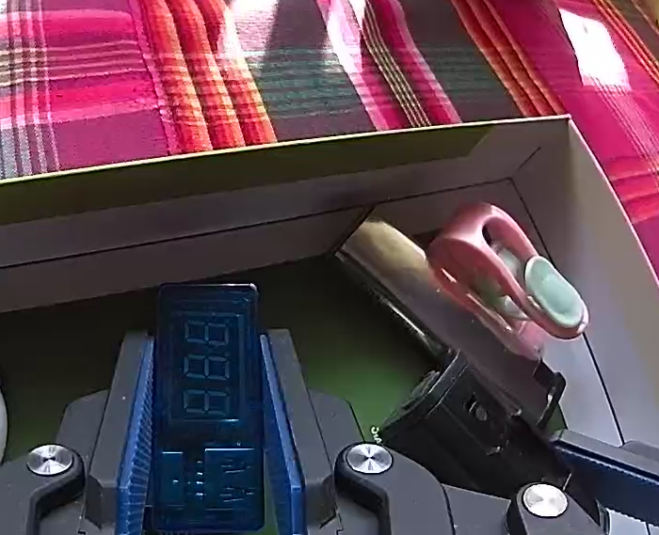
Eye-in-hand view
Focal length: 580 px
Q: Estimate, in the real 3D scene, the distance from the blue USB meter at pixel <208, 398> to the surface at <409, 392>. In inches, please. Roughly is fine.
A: 2 inches
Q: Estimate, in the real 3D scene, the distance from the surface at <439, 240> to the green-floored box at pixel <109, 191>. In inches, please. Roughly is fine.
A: 3 inches
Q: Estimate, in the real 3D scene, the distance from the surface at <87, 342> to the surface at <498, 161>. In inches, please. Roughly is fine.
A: 5 inches
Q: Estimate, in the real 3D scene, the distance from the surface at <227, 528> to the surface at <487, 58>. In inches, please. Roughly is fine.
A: 8 inches
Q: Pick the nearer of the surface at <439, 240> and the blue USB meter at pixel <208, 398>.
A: the blue USB meter at pixel <208, 398>
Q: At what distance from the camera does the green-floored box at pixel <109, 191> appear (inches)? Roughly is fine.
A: 4 inches
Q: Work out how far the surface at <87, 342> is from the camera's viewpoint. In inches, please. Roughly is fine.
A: 5 inches
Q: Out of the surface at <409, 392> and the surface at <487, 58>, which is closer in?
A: the surface at <409, 392>
